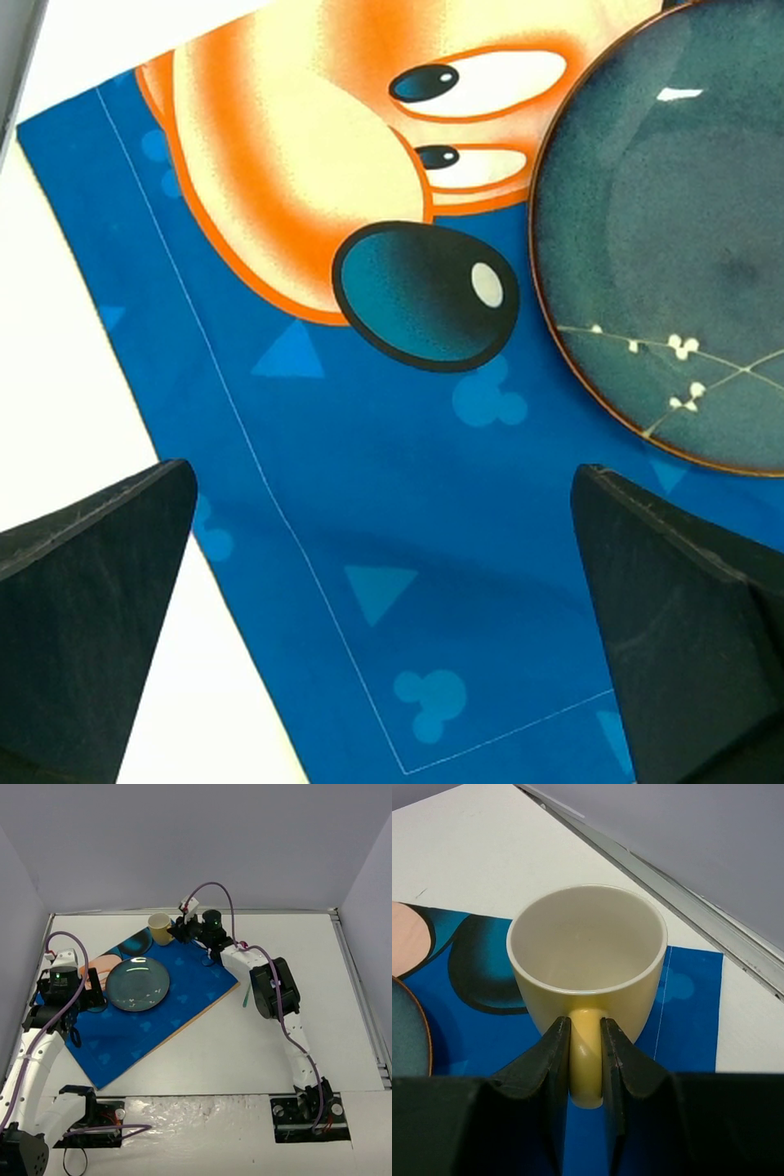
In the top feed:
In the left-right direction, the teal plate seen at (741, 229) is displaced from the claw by 159 mm right.
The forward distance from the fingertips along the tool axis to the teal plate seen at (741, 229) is 167 mm.
